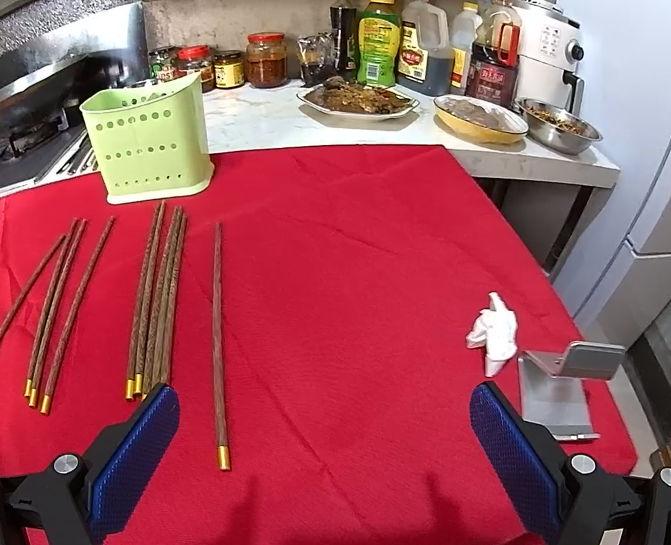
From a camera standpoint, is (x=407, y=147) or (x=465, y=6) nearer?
(x=407, y=147)

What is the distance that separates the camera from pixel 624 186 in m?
0.629

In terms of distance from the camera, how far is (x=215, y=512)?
0.581 feet

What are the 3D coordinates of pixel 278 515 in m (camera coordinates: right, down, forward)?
(-0.033, 0.146, 0.180)

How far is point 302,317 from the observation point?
290 mm

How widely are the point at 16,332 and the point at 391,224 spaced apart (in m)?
0.410

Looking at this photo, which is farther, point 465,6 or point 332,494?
point 465,6

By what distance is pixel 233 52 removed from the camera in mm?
718

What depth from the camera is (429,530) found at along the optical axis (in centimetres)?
17.4

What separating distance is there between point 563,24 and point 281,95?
68.5 cm

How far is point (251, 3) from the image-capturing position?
2.179ft

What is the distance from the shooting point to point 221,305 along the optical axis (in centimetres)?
29.4

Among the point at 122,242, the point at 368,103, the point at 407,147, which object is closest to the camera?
the point at 122,242

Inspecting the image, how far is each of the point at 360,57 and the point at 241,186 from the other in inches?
22.32

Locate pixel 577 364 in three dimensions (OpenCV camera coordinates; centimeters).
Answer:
(16.3, 6.0, 19.8)

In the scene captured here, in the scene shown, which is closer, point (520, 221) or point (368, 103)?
point (368, 103)

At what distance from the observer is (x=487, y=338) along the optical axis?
25.6 cm

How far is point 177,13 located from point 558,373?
96.9cm

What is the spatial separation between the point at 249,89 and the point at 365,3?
13.84 inches

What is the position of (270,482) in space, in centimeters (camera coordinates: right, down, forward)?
(-4.0, 13.0, 19.5)

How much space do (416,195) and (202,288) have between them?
0.270m

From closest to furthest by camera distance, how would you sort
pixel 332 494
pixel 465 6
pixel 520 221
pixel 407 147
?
pixel 332 494
pixel 407 147
pixel 465 6
pixel 520 221

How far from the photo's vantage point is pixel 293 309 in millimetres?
296
